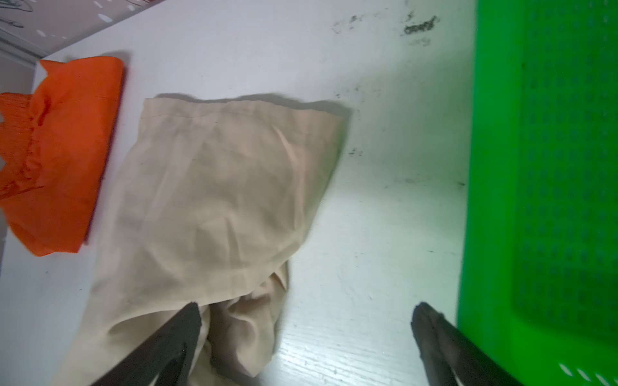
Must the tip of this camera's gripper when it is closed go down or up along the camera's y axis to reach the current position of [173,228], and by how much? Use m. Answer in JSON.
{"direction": "up", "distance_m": 0.023}

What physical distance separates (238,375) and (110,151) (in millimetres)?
358

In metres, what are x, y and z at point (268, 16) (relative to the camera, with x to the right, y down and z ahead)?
(-0.046, -0.189, 0.252)

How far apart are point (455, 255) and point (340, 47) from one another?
201 mm

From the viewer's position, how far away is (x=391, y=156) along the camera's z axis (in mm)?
185

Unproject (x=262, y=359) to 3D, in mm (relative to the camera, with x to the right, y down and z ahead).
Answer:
(-41, 143, 195)

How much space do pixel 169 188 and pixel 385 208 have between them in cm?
18.3

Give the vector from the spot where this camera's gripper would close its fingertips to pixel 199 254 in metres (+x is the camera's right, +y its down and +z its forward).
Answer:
(-0.080, -0.005, 0.067)

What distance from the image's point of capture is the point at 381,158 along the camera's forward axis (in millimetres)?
188

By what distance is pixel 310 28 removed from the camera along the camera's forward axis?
9.02 inches

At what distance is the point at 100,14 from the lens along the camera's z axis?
0.415 m

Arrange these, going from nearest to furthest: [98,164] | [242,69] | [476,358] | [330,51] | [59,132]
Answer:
[476,358] → [330,51] → [242,69] → [98,164] → [59,132]

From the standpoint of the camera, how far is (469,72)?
6.69 inches

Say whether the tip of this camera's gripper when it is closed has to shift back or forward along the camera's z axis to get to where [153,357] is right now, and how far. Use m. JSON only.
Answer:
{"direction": "back", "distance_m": 0.028}

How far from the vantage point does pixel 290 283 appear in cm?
20.6

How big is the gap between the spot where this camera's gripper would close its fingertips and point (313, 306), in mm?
112

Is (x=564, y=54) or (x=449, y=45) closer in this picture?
(x=564, y=54)

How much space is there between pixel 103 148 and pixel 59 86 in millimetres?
146

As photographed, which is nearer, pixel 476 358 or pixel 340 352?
pixel 476 358

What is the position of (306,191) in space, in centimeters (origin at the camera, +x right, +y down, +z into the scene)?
(-0.1, 0.1, 19.2)

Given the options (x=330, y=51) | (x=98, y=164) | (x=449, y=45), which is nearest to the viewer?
(x=449, y=45)

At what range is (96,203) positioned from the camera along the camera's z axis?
1.117 feet

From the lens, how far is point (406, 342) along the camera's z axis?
166 millimetres

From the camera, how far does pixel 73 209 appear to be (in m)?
0.315

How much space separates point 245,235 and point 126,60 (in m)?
0.385

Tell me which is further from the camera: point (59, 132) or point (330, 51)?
point (59, 132)

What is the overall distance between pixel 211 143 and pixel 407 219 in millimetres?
183
